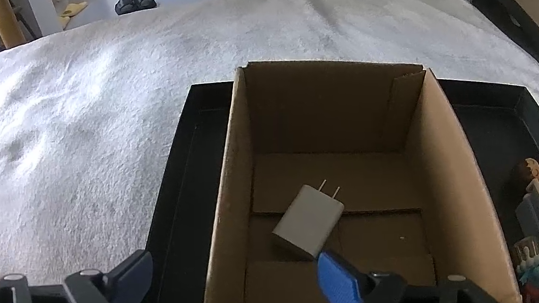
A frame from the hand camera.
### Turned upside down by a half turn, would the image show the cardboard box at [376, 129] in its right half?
No.

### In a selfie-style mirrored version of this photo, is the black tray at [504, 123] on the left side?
Yes.

